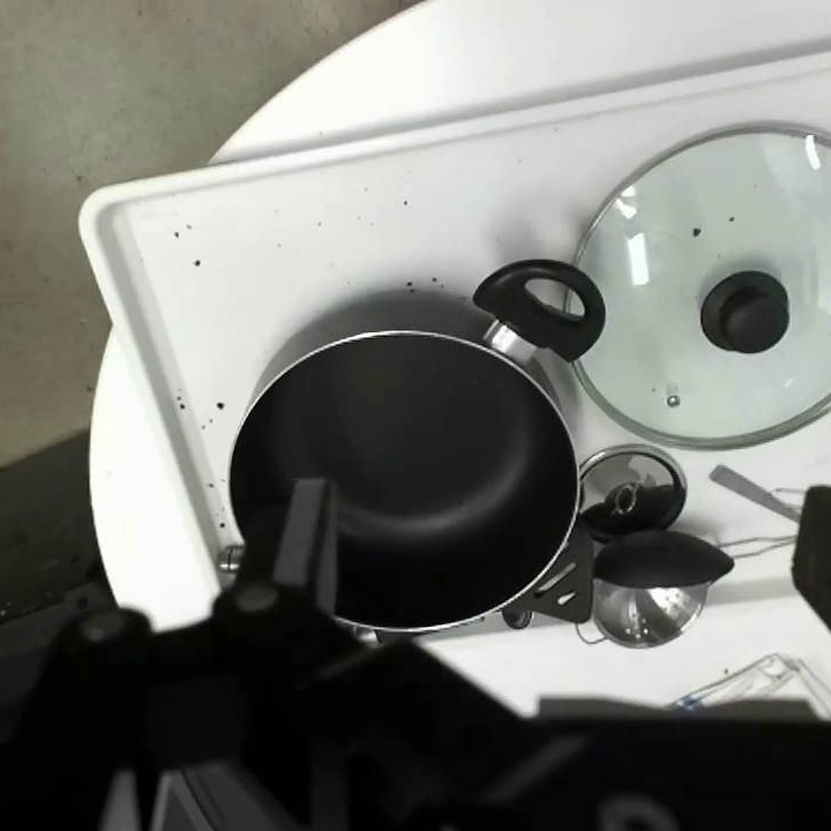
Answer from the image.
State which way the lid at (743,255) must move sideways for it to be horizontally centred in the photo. left
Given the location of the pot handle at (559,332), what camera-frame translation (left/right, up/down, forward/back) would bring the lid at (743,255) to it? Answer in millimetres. 150 to the left, 65 down, 81 back
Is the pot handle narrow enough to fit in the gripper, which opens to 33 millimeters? no
